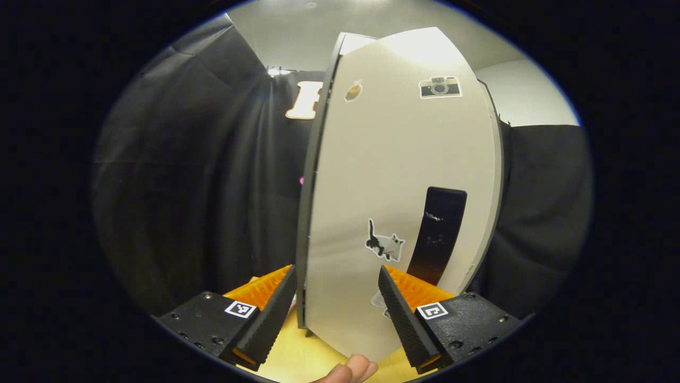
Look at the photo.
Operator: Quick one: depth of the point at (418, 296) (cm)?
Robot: 8.6 cm
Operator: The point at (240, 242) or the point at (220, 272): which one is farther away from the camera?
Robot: the point at (240, 242)
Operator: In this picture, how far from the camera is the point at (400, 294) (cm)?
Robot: 9.0 cm
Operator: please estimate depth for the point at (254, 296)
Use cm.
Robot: 8.1 cm
